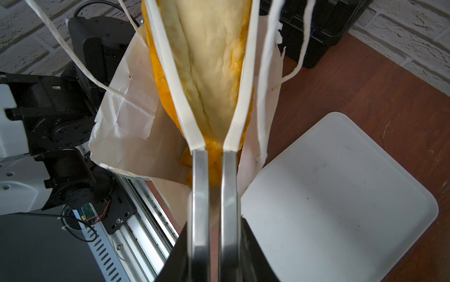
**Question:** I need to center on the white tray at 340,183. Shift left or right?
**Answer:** right

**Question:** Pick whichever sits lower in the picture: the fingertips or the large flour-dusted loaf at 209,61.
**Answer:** the fingertips

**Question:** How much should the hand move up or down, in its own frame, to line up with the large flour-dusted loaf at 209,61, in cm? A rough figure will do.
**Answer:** up 8 centimetres

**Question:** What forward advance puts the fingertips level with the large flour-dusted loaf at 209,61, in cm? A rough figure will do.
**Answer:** 3 centimetres

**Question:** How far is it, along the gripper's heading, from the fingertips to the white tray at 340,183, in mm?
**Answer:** 210 millimetres

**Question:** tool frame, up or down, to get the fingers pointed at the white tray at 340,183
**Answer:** down

